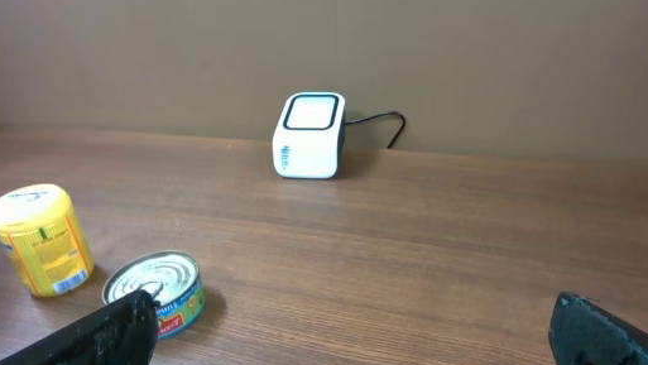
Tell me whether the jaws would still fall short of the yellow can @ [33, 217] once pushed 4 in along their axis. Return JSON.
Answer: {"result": true}
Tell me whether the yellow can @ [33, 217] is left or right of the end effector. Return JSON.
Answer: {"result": "left"}
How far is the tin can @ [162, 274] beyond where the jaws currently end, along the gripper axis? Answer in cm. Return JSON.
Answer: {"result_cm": 19.7}
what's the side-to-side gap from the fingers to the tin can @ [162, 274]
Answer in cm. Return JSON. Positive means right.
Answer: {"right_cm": -16.1}
